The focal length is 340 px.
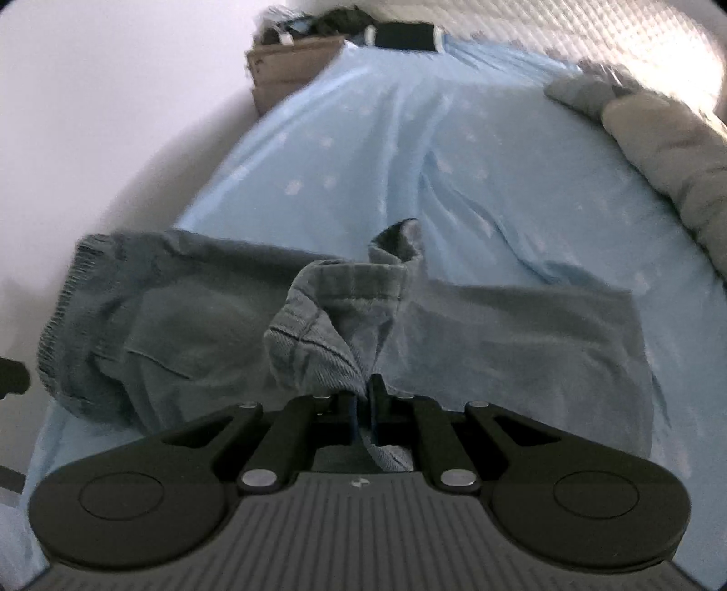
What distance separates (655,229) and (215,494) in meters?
0.622

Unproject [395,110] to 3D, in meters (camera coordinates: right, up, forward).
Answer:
(0.060, 0.403, 0.625)

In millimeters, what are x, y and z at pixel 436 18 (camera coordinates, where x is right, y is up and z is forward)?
(279, 1142, 981)

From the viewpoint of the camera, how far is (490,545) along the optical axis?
1.56 inches

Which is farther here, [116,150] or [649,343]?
[116,150]

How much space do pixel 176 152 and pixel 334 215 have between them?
812 mm

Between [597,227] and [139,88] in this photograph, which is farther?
[139,88]

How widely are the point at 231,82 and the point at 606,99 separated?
122.2cm

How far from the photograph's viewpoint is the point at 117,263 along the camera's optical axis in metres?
0.291

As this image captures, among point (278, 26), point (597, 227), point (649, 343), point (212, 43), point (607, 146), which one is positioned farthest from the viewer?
point (278, 26)

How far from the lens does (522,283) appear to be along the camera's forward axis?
35.7 centimetres

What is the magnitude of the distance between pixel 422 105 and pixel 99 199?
0.834 meters

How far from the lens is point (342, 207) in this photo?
17.84 inches

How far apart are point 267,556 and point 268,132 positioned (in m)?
0.707

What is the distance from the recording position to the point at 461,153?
0.516m

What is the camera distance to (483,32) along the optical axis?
971 mm

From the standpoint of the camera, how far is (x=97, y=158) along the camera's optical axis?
60.8cm

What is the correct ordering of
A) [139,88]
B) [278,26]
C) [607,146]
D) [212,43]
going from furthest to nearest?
[278,26] > [212,43] > [139,88] > [607,146]

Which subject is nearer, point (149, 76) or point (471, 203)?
point (471, 203)

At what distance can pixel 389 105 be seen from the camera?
64.5 cm

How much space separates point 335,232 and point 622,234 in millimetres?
418

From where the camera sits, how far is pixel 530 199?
441 millimetres

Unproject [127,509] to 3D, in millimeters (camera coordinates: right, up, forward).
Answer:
(-41, -36, 40)
